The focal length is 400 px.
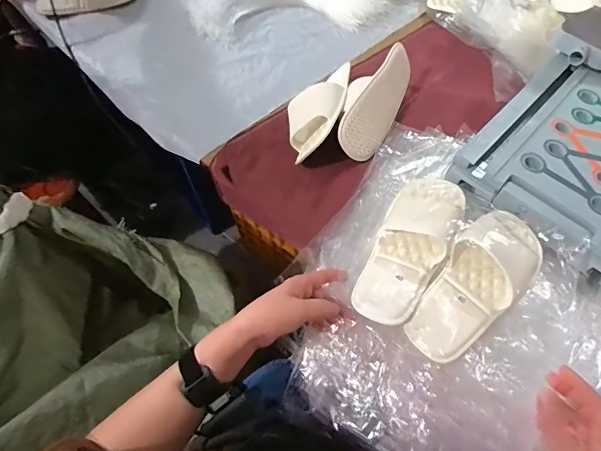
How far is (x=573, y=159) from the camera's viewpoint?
58.5 cm

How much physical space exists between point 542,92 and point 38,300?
0.924 m

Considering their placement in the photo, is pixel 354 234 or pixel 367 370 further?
pixel 354 234

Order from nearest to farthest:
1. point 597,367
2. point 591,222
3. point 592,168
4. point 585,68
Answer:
point 597,367 → point 591,222 → point 592,168 → point 585,68

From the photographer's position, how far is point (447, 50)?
871 mm

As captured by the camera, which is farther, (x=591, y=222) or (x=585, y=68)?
(x=585, y=68)

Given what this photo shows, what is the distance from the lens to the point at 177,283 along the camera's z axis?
0.790 meters

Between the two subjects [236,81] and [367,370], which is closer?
[367,370]

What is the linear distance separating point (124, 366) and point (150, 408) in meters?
0.277

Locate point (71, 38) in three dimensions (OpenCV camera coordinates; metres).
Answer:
(-0.502, -0.412, 0.930)

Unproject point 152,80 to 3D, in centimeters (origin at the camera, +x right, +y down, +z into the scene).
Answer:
(-29.7, -29.4, 83.9)

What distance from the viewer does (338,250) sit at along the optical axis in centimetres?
56.4

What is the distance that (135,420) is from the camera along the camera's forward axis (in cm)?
42.2

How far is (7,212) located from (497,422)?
0.779 m

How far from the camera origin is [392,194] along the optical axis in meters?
0.593

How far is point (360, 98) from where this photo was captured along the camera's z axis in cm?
65.2

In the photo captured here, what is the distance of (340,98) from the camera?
679mm

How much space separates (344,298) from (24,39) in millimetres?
1457

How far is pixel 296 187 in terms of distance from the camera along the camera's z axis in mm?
651

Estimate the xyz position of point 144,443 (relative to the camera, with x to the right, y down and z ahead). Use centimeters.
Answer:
(-15.6, 22.0, 41.9)

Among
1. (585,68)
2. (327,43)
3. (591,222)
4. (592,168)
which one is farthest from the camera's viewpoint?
(327,43)

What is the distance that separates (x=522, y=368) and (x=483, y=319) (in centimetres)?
6.8

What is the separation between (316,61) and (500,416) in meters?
0.770
